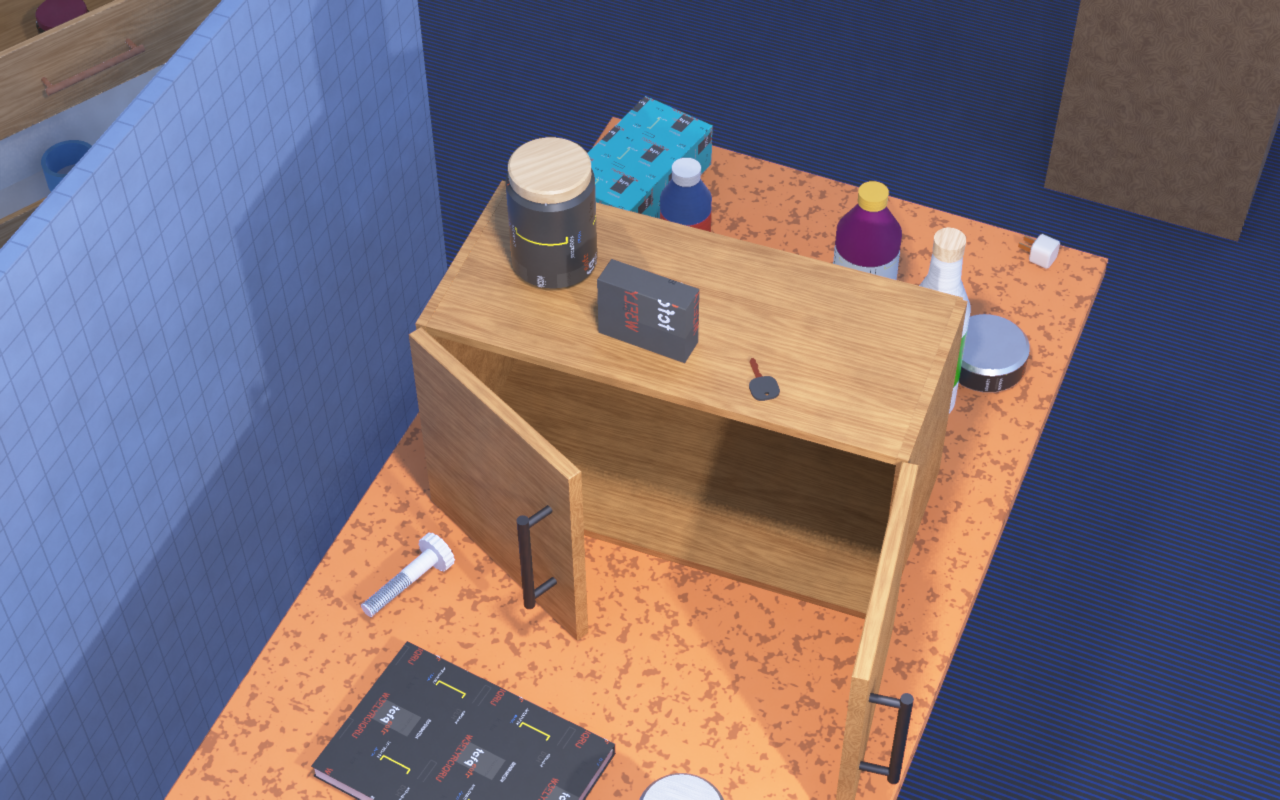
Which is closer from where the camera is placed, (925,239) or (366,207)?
(925,239)

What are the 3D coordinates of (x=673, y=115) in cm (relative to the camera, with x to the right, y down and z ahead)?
(3.8, -31.9, 230.2)

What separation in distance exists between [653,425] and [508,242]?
27.3cm

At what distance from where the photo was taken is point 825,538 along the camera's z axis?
197.9 cm

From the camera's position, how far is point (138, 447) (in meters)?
2.103

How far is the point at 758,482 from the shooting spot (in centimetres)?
202.4

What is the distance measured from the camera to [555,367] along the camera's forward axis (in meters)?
1.819

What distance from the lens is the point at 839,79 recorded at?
383.3cm

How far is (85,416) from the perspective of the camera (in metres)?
1.986

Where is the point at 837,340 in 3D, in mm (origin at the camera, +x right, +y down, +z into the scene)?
(176, -53, 1829)

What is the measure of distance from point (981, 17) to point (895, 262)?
6.526 feet

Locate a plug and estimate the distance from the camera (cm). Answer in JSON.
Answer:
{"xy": [1041, 250], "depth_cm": 220.9}

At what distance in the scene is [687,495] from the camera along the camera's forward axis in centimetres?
201.4

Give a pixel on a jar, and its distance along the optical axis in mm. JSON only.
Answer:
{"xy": [552, 213], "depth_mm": 1792}

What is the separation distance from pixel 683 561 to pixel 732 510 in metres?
0.076

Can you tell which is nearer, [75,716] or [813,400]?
[813,400]

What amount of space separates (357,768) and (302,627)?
17.7 centimetres

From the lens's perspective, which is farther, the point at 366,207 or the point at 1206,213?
the point at 1206,213

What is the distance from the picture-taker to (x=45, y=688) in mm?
2074
